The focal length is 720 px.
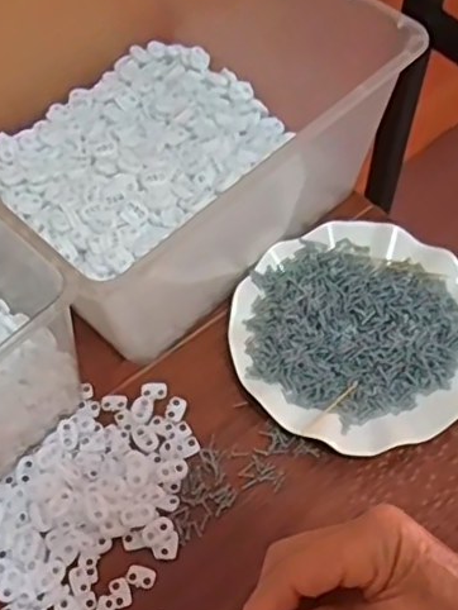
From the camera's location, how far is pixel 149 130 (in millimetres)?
633

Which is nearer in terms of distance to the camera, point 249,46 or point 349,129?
point 349,129

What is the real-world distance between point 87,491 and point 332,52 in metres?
0.38

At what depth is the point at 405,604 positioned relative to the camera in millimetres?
265

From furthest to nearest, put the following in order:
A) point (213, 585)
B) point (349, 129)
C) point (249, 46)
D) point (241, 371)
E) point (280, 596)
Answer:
point (249, 46) → point (349, 129) → point (241, 371) → point (213, 585) → point (280, 596)

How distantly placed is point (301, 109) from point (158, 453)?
32.4 centimetres

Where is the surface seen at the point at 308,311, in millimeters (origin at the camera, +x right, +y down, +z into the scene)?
(58, 6, 533)

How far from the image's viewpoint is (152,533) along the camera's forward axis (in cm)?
46.2

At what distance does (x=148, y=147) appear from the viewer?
0.62 metres

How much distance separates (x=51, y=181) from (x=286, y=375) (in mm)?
267

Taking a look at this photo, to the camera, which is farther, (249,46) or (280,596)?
(249,46)

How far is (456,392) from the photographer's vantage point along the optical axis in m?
0.50

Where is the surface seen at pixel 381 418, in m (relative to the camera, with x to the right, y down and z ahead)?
(0.105, 0.078, 0.491)

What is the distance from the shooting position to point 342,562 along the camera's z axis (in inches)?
10.76

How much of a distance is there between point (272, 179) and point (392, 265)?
114mm

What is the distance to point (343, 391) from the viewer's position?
0.51 metres

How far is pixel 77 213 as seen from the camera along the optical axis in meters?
0.58

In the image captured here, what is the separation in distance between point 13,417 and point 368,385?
250 mm

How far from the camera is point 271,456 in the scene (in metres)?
0.50

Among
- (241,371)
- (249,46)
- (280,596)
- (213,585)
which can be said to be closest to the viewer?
(280,596)

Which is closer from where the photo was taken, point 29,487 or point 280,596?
point 280,596

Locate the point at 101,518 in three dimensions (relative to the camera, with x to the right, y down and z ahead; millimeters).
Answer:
(-85, 142, 463)

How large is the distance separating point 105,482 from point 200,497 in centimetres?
6.5
